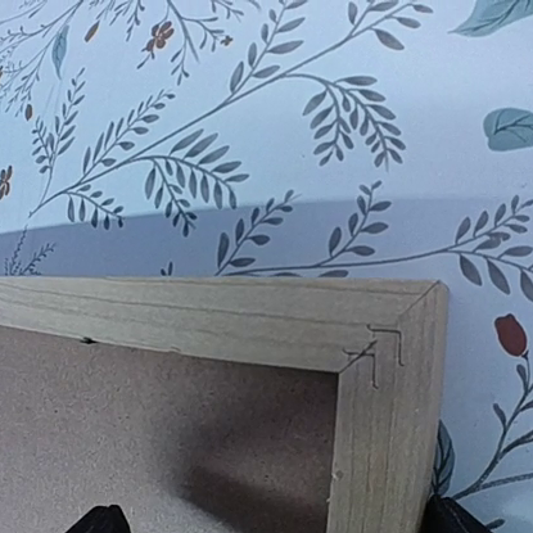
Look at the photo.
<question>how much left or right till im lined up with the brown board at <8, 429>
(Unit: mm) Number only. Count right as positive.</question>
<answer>-111</answer>
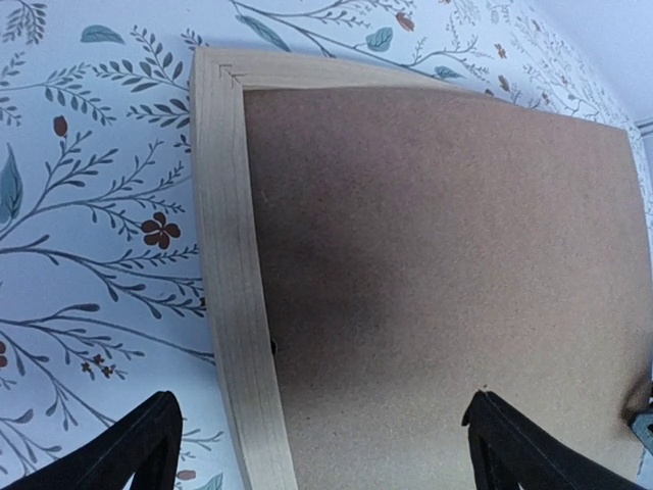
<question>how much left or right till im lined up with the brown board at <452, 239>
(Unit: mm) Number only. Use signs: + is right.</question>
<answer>60</answer>
